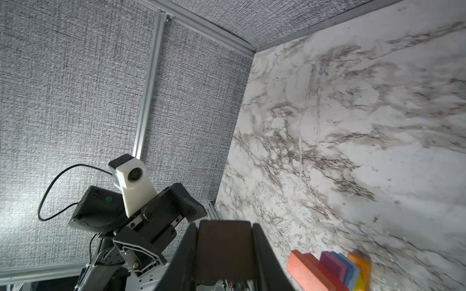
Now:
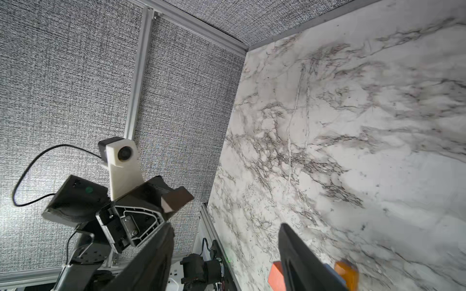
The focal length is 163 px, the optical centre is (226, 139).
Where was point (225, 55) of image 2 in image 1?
[233, 56]
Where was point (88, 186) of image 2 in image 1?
moved
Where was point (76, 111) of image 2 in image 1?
[91, 111]
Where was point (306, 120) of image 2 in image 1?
[317, 119]
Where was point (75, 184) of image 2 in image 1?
moved
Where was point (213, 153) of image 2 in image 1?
[220, 152]
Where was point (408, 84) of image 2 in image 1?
[418, 84]
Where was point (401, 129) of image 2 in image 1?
[411, 126]
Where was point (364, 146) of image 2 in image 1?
[375, 143]
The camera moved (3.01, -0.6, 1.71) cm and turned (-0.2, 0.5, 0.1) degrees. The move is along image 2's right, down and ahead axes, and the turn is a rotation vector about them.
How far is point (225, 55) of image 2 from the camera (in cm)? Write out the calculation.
Match in image 1: (233, 56)
Lens distortion: small, but non-square pixels can throw off triangulation
Depth by eye ≈ 73.3 cm
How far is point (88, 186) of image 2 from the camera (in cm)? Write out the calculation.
Match in image 1: it moved, so can't triangulate
Depth by eye ≈ 27.1 cm
